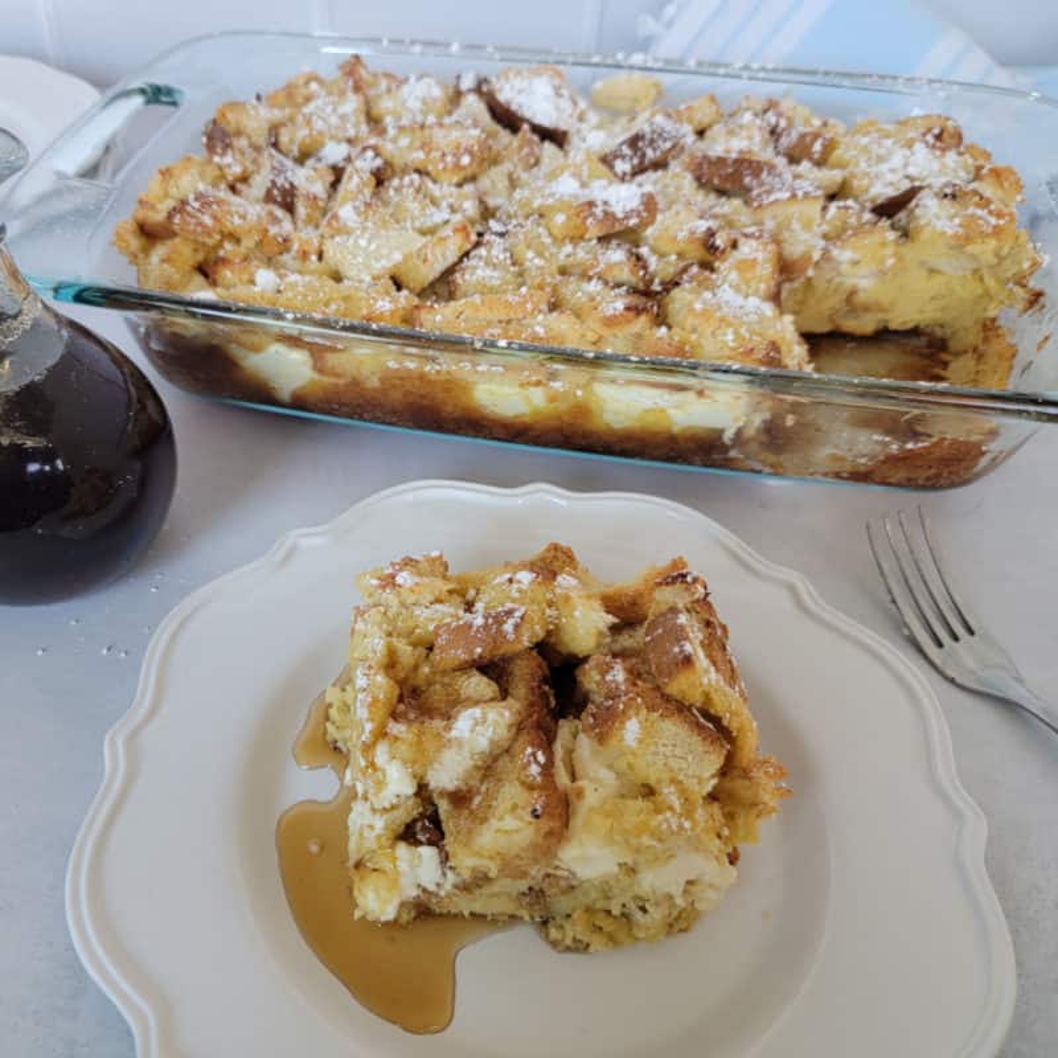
Q1. Is the custard soaked bread located at x=593, y=216 less than 70 cm out from the lens?
A: Yes
B: No
A1. A: Yes

Q2. Please give distance of the square slice of french toast casserole located at x=545, y=750 from the syrup puddle on plate located at x=349, y=940.
A: 6.5 cm
B: 11.5 cm
A2. A: 6.5 cm

Q3. Depth to the glass baking dish handle located at x=105, y=126, please.
A: 51.1 cm
B: 23.6 cm
C: 16.0 cm
D: 34.7 cm
A3. A: 51.1 cm

